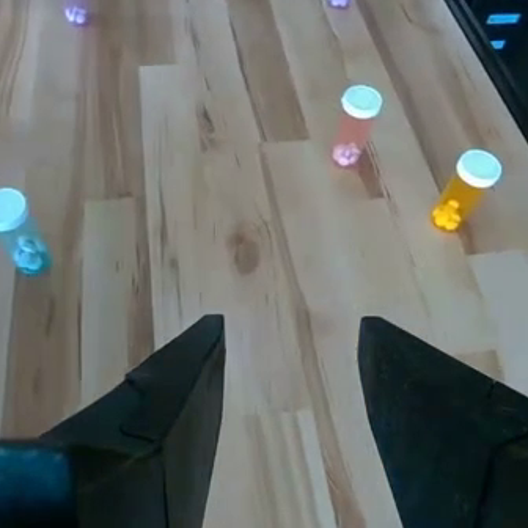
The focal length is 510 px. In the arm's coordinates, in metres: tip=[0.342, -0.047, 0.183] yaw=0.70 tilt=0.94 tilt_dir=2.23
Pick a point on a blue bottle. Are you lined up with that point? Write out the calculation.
Blue bottle: at (10, 228)
Going straight down, the gripper lands at: (258, 491)
Offset right in the picture ≈ -0.143 m
Offset up in the picture ≈ 0.125 m
Picture right, in the arm's axes = (cos(yaw), sin(yaw)) = (cos(0.70), sin(0.70)) = (0.765, 0.644)
Picture up, in the arm's axes = (-sin(yaw), cos(yaw)) = (-0.644, 0.765)
Move = offset right · picture right + offset up · picture up = -0.143 · (0.765, 0.644) + 0.125 · (-0.644, 0.765) = (-0.190, 0.004) m
New position = tip + move = (0.342, -0.047) + (-0.190, 0.004) = (0.152, -0.043) m
Length of the move = √((-0.190)² + 0.004²) = 0.190 m
Lined up (within 0.02 m)? 0.190 ≥ 0.02, so no
